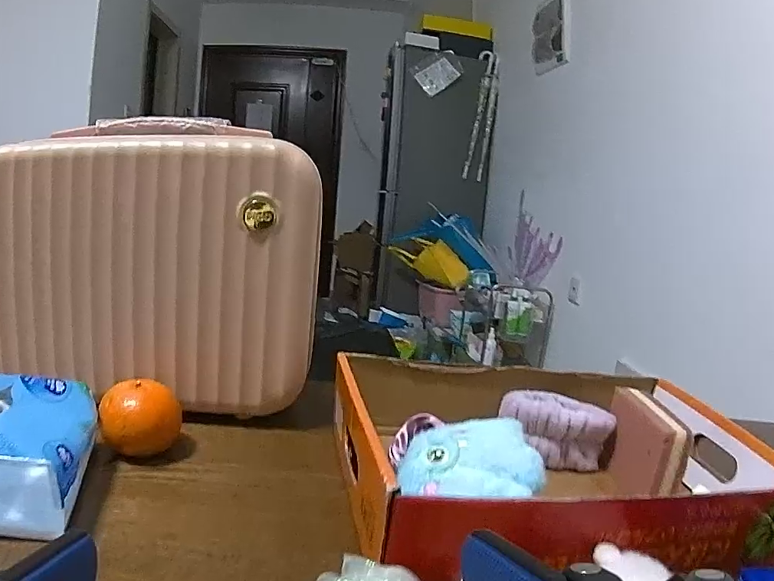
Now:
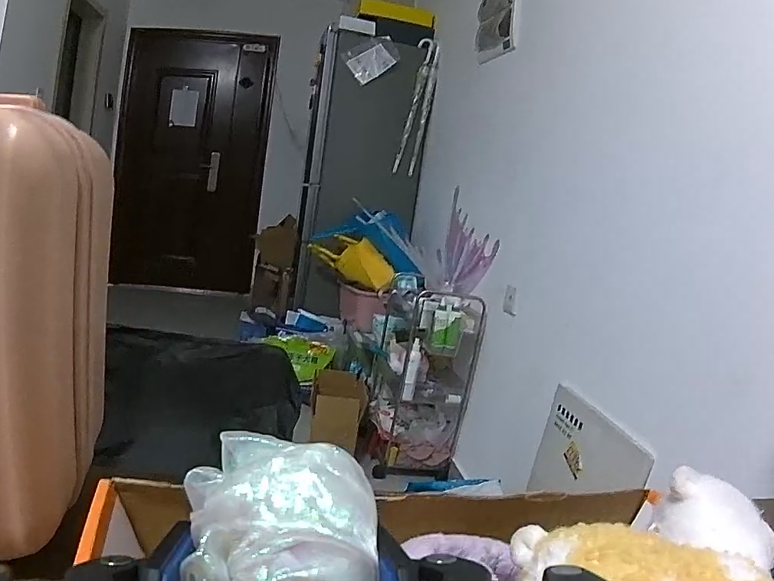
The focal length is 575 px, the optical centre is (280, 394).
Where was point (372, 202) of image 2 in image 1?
[446, 206]
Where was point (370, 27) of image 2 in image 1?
[434, 42]
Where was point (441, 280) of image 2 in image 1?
[511, 275]
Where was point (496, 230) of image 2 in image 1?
[559, 228]
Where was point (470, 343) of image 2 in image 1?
[540, 331]
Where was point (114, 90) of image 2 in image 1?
[192, 104]
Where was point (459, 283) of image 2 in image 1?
[528, 278]
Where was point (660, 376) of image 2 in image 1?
[700, 347]
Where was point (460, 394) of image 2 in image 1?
hidden
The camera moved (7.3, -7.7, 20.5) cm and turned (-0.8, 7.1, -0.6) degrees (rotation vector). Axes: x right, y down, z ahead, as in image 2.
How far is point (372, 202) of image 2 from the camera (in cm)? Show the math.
Same point in image 1: (446, 206)
Lens distortion: too large to triangulate
Depth by eye ~ 272.3 cm
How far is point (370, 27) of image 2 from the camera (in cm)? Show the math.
Same point in image 1: (434, 42)
Lens distortion: too large to triangulate
Depth by eye ~ 239.4 cm
